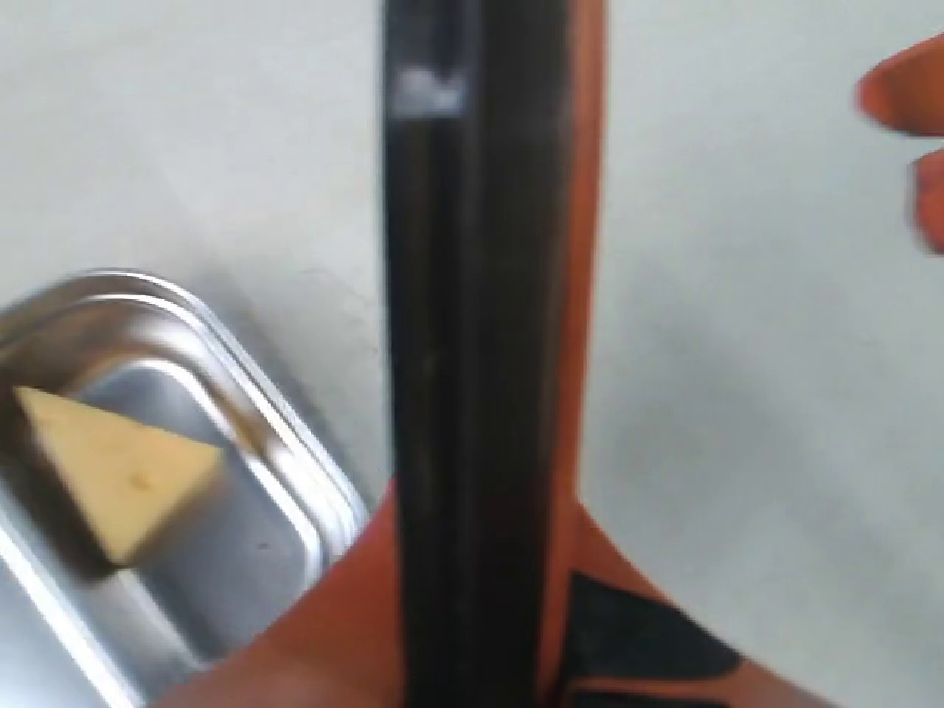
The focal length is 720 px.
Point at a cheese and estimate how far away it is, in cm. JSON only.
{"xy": [120, 474], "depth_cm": 25.9}
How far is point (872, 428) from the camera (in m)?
0.40
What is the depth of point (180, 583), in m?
0.28
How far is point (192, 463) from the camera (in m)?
0.27
